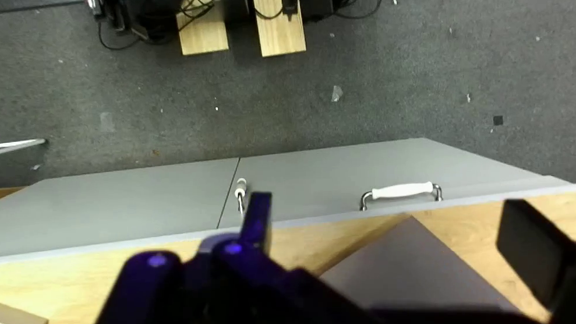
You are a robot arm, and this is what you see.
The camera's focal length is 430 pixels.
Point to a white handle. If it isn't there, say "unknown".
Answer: (403,190)
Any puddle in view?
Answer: no
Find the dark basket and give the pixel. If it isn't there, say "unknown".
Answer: unknown
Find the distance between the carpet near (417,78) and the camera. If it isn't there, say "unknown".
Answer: approx. 1.59 m
